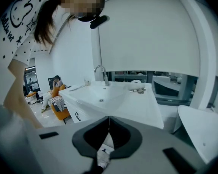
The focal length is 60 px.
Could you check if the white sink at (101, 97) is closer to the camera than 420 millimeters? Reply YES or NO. NO
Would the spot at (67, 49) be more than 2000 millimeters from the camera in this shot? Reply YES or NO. NO
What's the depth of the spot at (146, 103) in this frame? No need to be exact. 301 millimeters
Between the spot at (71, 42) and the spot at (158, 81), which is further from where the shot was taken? the spot at (158, 81)
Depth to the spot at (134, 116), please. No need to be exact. 214 millimeters
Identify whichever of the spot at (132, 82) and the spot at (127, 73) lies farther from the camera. the spot at (127, 73)
